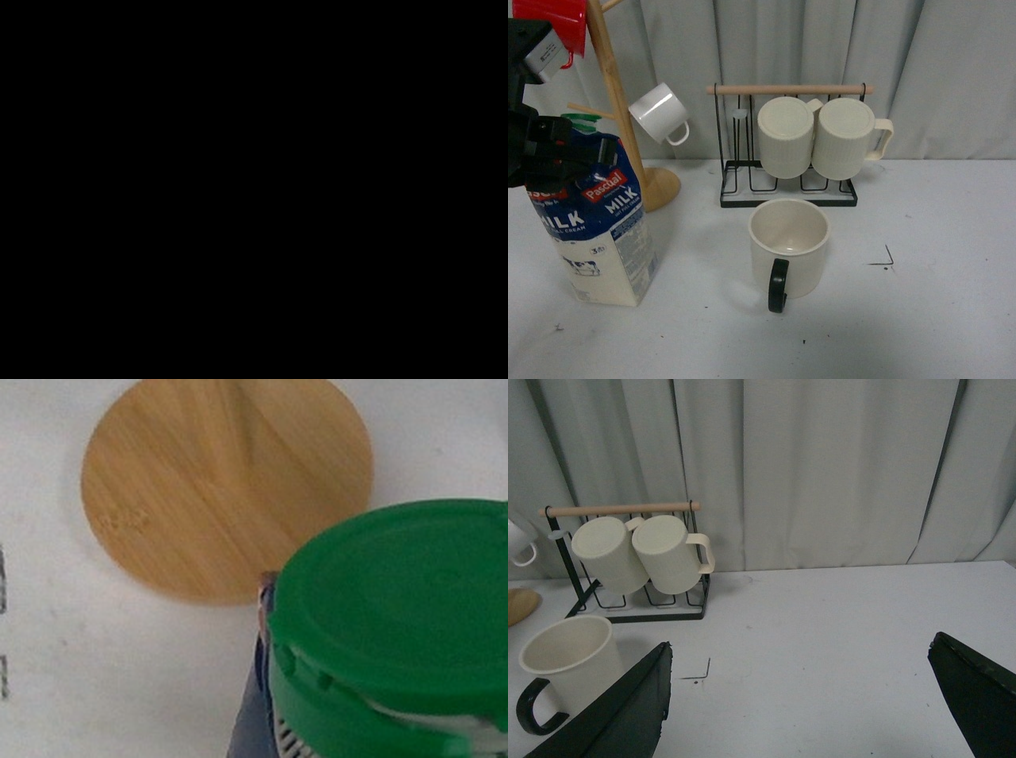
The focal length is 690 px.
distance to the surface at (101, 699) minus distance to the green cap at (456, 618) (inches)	8
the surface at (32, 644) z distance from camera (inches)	11
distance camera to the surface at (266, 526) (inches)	11
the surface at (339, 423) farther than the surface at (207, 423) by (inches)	2
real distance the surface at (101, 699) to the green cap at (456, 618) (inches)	9
